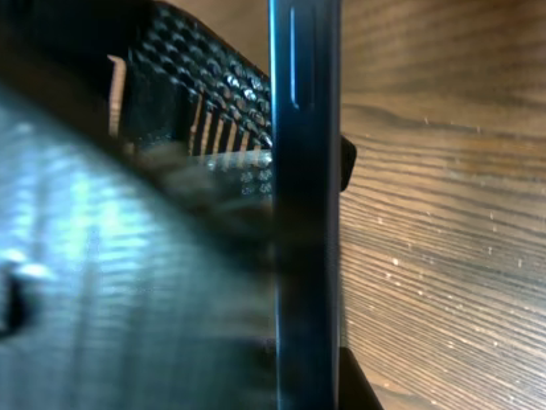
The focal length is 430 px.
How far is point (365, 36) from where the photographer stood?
0.639 feet

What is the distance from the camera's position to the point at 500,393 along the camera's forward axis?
185 mm

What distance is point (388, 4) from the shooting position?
181mm

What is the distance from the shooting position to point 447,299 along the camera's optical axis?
196 mm

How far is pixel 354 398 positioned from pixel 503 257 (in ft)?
0.426

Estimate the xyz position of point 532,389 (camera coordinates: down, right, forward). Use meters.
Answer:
(0.080, 0.112, 0.172)

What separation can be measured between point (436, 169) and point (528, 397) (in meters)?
0.108

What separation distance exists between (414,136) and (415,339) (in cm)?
10.7

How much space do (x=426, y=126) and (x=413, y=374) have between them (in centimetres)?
13.6

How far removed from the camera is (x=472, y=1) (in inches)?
6.00

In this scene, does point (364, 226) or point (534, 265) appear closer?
point (534, 265)

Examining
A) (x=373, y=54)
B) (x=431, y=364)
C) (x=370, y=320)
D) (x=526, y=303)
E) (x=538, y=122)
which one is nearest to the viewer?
(x=538, y=122)

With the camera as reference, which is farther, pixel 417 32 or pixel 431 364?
pixel 431 364

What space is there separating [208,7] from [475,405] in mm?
283

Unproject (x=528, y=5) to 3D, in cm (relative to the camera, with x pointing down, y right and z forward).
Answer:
(-6.8, 8.7, 13.8)

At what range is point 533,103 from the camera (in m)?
0.144

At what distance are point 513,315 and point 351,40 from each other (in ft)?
0.473

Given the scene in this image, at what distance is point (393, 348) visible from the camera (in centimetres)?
23.4

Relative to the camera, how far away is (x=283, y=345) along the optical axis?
2.52 inches

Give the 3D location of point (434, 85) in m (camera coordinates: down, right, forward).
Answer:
(-0.050, 0.067, 0.173)

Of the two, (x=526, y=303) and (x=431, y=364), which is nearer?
(x=526, y=303)

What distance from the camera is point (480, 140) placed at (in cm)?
16.3

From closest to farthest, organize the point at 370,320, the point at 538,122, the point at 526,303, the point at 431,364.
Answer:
the point at 538,122 < the point at 526,303 < the point at 431,364 < the point at 370,320
